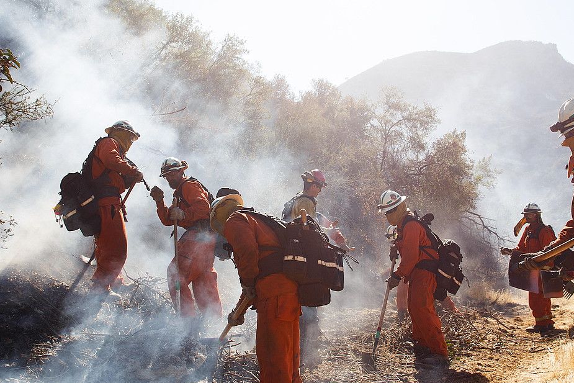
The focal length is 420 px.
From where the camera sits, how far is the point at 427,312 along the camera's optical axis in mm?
5051

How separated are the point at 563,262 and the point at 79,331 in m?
4.52

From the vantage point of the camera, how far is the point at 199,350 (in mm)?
4370

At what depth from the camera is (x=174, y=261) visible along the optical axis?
16.9ft

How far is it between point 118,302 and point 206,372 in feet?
5.80

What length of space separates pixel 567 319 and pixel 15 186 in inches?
386

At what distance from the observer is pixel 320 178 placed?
591cm

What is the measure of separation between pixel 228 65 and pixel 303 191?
32.2 feet

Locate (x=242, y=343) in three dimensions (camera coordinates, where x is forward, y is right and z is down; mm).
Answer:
(5122, -540, 1878)

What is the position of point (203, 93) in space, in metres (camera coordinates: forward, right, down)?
(13.70, -2.70, -3.19)

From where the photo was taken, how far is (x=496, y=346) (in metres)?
5.77

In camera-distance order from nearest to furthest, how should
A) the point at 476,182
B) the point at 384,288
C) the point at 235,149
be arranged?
the point at 384,288 < the point at 235,149 < the point at 476,182

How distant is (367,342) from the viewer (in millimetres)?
5810

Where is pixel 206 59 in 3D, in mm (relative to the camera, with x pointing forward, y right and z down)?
(14210, -2687, -4461)

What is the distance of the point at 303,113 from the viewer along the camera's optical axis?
1588 cm

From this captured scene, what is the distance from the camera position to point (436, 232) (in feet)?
47.1

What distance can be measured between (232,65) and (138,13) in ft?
11.0

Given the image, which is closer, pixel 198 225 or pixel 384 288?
pixel 198 225

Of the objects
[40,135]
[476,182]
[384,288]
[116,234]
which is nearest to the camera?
[116,234]

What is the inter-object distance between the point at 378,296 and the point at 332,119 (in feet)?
32.0

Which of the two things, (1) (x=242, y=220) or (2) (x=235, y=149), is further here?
(2) (x=235, y=149)

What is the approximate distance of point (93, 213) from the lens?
5.05 metres

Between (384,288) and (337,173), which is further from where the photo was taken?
(337,173)
